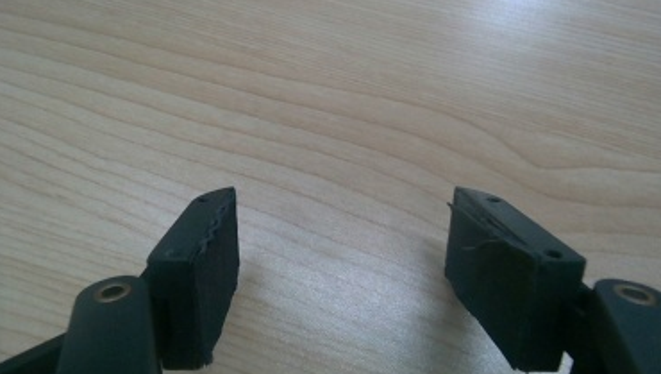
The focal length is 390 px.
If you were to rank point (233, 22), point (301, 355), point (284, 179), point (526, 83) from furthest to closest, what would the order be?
point (233, 22)
point (526, 83)
point (284, 179)
point (301, 355)

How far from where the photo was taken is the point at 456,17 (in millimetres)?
171

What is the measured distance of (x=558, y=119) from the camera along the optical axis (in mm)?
141

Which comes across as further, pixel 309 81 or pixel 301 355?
pixel 309 81

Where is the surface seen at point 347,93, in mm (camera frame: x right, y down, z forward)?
(6, -35, 148)

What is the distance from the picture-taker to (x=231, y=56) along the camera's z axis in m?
0.159

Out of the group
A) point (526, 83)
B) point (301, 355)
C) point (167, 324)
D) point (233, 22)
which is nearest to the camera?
point (167, 324)

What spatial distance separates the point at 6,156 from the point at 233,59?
0.090 meters

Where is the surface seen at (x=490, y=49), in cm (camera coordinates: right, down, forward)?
(6.4, -5.6, 16.1)

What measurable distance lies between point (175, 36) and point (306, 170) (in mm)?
92

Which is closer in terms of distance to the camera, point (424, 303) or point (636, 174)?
point (424, 303)

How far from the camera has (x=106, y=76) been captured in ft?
0.504

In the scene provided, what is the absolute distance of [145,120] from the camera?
14.1 centimetres

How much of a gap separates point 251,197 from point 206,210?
42 millimetres

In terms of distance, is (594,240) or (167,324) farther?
(594,240)

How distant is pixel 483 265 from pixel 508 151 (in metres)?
0.067

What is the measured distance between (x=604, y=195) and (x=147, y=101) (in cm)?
16.2

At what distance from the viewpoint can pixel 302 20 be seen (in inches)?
6.74

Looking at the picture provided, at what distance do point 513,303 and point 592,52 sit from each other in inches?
5.29

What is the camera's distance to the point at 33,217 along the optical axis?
11.9 centimetres

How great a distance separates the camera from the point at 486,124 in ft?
0.460

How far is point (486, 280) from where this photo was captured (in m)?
0.079

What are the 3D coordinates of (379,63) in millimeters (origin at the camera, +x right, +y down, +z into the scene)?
(19, -49, 157)
